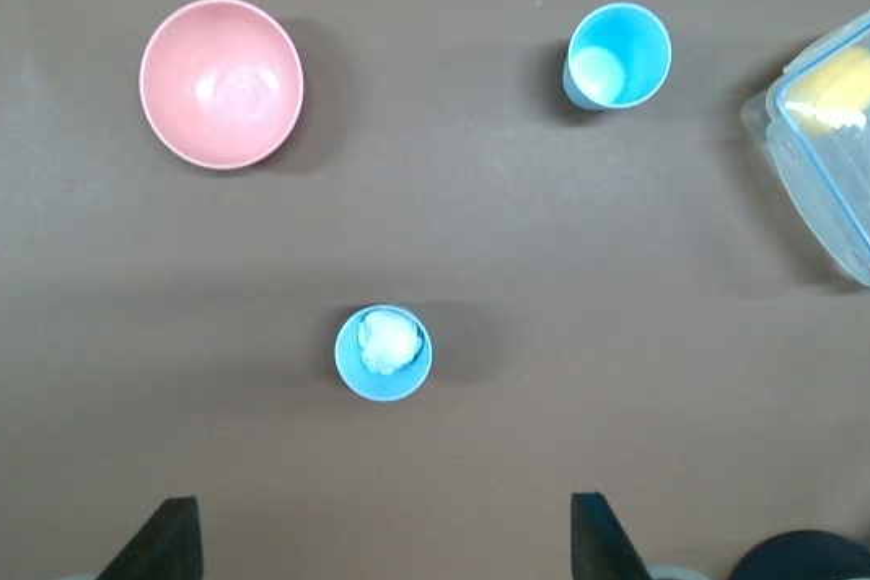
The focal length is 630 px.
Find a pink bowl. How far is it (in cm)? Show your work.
Pixel: (220, 74)
Opposite edges: (140, 83), (302, 83)
Apparent size = 302 - 140 = 162 px
Physical size ~ 13.2 cm
Depth = focal length * physical size / apparent size = 630 * 13.2 / 162 = 51.3 cm
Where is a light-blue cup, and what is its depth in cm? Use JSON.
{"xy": [618, 57], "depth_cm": 53.4}
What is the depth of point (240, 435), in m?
0.59
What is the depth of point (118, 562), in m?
0.12
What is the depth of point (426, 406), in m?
0.58
